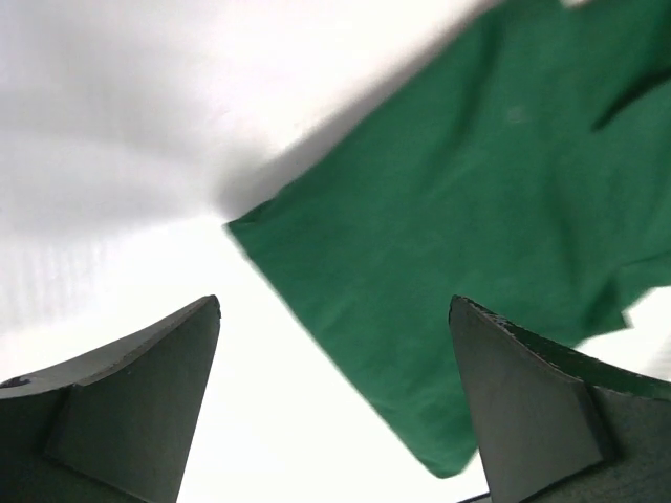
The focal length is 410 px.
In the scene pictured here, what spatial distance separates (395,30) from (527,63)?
80 millimetres

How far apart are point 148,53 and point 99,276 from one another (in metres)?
0.096

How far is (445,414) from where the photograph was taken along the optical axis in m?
0.308

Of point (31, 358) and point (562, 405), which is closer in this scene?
point (562, 405)

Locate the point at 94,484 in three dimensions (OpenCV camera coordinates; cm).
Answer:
(-4.4, 4.2, 7.6)

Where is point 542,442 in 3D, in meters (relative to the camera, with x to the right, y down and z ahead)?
(0.042, 0.038, 0.082)

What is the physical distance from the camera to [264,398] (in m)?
0.247

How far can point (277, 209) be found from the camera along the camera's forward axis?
0.648 ft

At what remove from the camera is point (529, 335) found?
0.103 meters

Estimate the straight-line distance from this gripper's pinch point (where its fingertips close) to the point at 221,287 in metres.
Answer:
0.080

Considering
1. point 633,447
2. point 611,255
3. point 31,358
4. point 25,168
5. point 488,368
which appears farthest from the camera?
point 611,255

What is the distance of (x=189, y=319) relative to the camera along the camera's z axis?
12.1 centimetres

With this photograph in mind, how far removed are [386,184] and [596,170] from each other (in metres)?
0.154

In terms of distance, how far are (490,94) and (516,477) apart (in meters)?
0.189

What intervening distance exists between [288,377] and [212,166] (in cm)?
13.1

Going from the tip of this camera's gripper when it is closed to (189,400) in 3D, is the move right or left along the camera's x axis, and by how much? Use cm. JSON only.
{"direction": "left", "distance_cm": 3.9}

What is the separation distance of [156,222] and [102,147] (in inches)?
1.46

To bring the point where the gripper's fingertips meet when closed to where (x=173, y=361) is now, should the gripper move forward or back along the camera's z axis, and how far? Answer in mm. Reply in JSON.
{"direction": "back", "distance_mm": 41}

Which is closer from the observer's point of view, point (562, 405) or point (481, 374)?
point (562, 405)

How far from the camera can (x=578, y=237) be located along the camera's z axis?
28.6 centimetres

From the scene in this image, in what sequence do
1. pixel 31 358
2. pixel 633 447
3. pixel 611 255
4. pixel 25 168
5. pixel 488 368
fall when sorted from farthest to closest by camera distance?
pixel 611 255, pixel 31 358, pixel 25 168, pixel 488 368, pixel 633 447

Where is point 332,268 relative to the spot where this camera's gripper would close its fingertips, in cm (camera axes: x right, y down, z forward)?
(0.2, -1.0, 7.5)

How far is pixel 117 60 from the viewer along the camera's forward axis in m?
0.157

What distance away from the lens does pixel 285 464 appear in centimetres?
27.6

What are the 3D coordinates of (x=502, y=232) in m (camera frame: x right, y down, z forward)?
(0.108, -0.015, 0.260)

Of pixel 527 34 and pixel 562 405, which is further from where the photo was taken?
pixel 527 34

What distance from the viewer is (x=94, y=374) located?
0.080 metres
